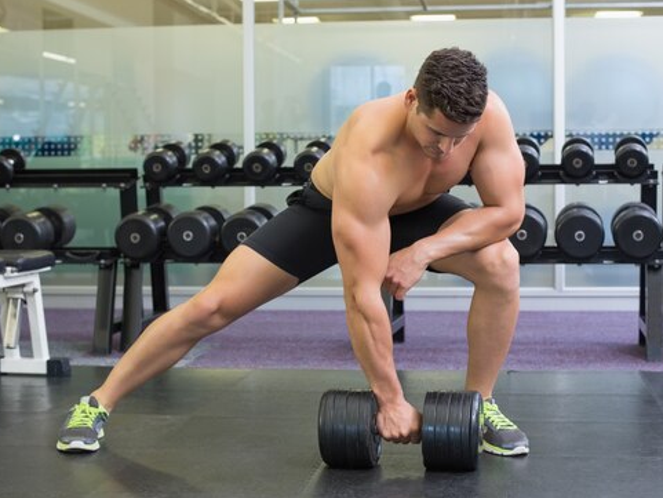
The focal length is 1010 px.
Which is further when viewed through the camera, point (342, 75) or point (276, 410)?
point (342, 75)

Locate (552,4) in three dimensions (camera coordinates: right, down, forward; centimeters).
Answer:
(127, -141, 578)

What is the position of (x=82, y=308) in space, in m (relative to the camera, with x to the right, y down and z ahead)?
(-1.52, 0.36, 6.21)

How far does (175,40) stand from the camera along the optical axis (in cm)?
610

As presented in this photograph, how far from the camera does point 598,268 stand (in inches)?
230

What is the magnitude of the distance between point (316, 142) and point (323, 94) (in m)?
0.92

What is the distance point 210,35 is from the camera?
19.9 feet

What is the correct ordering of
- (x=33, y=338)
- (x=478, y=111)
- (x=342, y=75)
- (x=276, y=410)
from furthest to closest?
(x=342, y=75) → (x=33, y=338) → (x=276, y=410) → (x=478, y=111)

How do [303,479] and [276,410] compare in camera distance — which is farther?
[276,410]

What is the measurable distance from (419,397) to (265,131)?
304cm

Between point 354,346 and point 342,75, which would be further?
point 342,75

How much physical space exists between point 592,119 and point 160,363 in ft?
12.5

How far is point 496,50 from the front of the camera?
586 cm

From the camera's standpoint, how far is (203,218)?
4.45 metres

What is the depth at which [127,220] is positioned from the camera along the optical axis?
447 centimetres

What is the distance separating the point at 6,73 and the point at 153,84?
3.11 ft

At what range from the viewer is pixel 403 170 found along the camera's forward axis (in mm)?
2284

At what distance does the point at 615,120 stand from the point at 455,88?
4037 mm

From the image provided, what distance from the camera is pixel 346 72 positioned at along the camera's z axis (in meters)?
5.98

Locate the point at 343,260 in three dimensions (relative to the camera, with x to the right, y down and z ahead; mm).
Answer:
(28, 25, 2270)

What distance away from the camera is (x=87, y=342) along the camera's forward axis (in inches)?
190

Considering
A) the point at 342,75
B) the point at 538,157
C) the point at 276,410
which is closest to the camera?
the point at 276,410

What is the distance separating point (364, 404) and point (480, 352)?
35 cm
